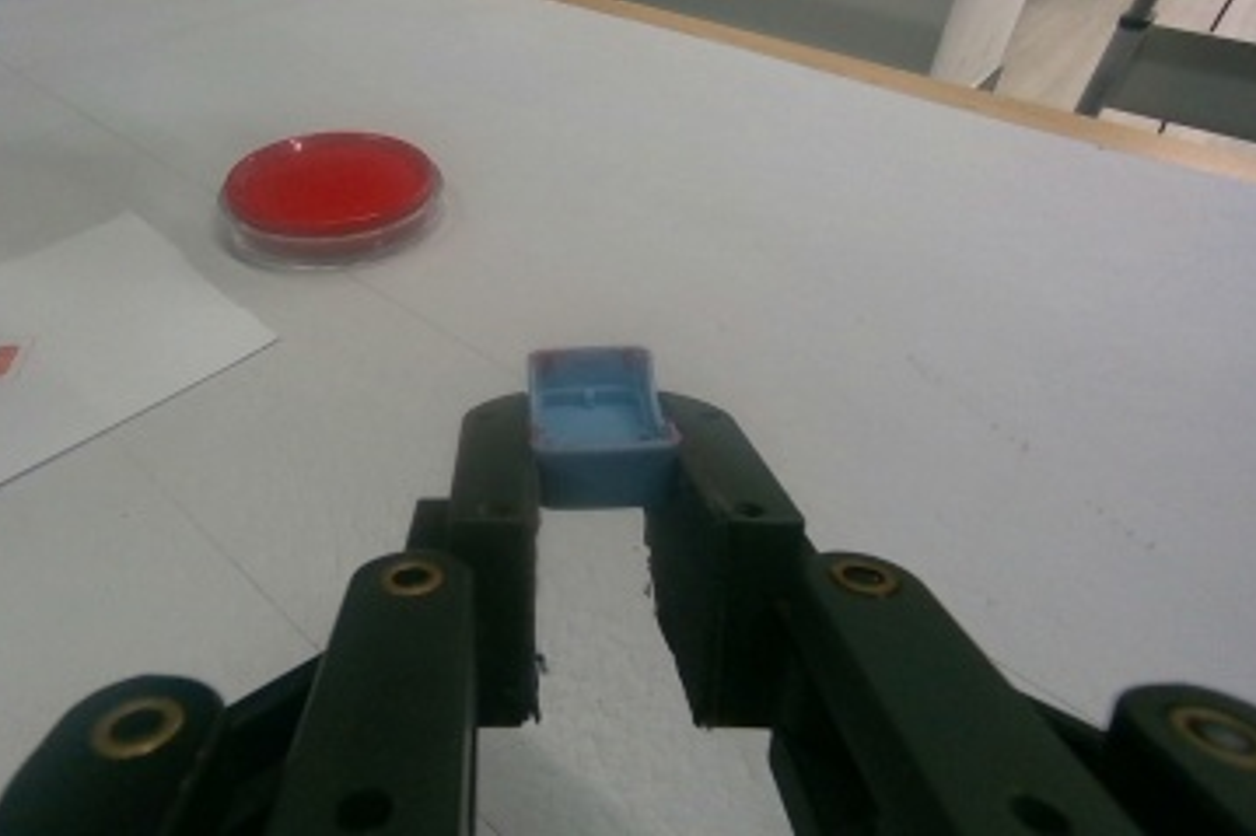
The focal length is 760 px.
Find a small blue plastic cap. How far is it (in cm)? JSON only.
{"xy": [593, 421], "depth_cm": 9.7}
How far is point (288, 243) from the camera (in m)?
0.253
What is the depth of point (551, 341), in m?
0.232
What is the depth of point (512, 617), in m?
0.076
